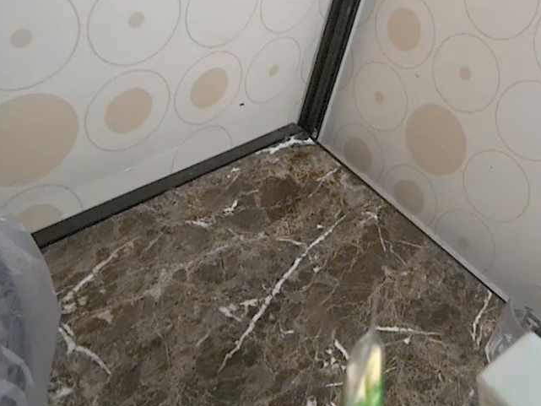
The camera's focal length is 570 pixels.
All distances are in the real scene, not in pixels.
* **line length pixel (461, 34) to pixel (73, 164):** 498 millimetres.
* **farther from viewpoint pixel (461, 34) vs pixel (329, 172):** Pixel (329, 172).
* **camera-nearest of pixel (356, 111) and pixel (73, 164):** Pixel (73, 164).
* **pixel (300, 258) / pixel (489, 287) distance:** 320 millimetres.
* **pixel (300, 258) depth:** 733 millimetres.
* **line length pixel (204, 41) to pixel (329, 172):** 258 millimetres.
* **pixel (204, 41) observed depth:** 719 millimetres.
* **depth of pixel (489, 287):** 835 millimetres.
